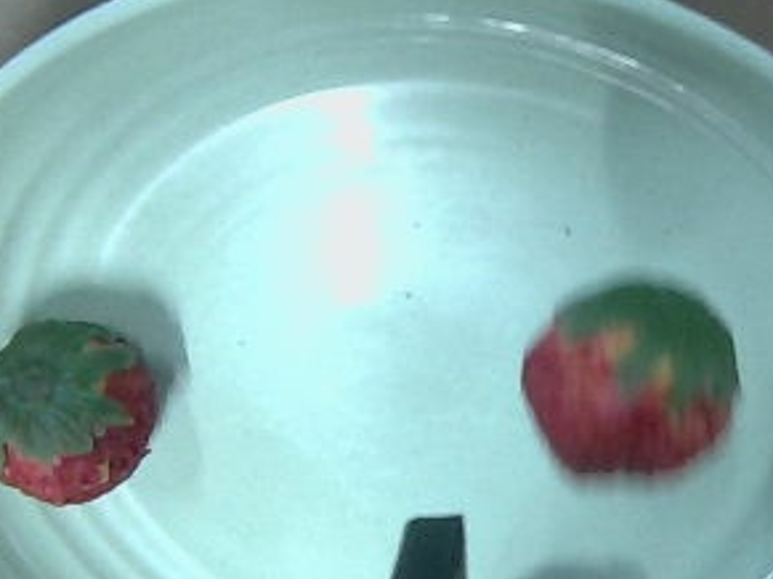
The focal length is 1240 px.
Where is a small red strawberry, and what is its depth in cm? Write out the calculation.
Position in the image: (65, 402)
Edge pixels: (23, 490), (104, 328)
Size in pixels = sqrt((104 - 23)^2 + (490 - 328)^2) = 181 px
True size: about 3.1 cm
Depth = focal length * true size / size in pixels = 1240 * 3.1 / 181 = 21.2 cm
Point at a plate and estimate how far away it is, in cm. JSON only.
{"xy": [325, 171], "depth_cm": 20.3}
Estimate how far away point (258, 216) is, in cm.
20.8
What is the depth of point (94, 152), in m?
0.195
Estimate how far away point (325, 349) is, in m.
0.224
